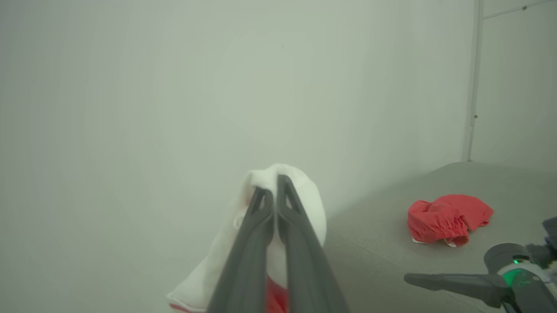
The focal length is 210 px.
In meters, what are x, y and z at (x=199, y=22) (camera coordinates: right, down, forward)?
(-0.199, -0.353, 0.512)

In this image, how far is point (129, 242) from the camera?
20.41 inches

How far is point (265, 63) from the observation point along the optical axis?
0.616 metres

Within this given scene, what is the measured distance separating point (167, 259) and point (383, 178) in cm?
92.5

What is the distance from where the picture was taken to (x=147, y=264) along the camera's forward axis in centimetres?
55.1

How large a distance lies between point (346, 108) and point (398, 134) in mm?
367

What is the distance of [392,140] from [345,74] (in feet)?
1.361

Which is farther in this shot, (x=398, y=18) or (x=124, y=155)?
(x=398, y=18)

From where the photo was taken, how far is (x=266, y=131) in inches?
26.01

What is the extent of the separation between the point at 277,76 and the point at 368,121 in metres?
0.447

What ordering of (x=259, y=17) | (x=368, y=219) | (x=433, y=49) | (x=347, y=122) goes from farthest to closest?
(x=433, y=49) → (x=347, y=122) → (x=368, y=219) → (x=259, y=17)

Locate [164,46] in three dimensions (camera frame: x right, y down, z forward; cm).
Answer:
(-26.8, -27.8, 48.4)

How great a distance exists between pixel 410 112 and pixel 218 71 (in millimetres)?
883

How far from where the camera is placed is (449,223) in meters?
0.463

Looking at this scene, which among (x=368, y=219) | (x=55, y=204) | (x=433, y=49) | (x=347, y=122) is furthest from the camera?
(x=433, y=49)

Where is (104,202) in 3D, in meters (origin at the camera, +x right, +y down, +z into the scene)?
(-0.405, 0.085, 0.477)

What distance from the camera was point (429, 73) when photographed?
1011mm

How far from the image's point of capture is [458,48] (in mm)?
1077

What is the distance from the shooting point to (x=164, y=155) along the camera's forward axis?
0.528m

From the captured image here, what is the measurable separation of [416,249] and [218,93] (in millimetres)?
642

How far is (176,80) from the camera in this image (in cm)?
51.0

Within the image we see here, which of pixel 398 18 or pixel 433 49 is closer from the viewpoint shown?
pixel 398 18

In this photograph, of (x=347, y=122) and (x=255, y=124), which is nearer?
(x=255, y=124)
